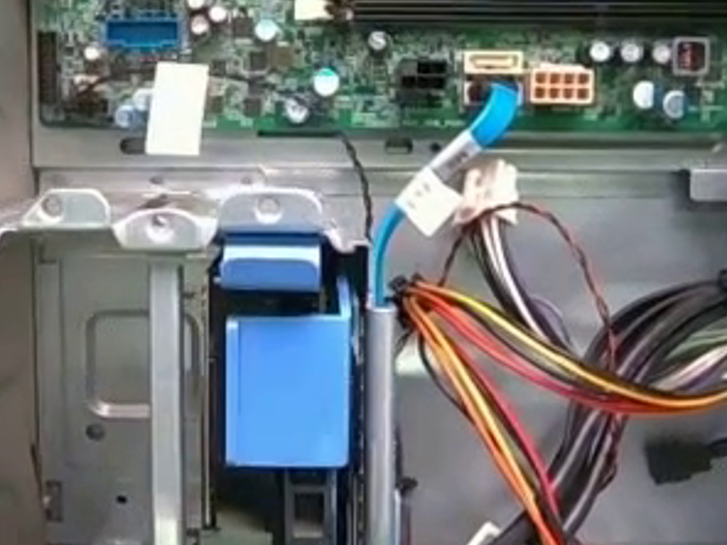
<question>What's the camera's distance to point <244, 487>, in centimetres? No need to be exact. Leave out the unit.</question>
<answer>17</answer>
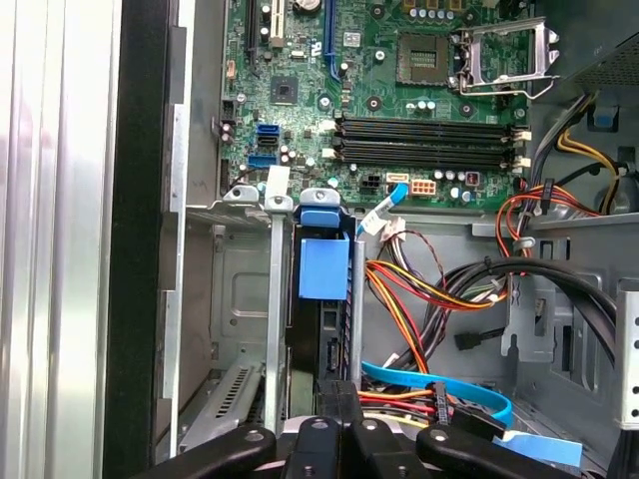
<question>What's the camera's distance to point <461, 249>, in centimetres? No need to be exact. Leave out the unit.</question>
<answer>33</answer>
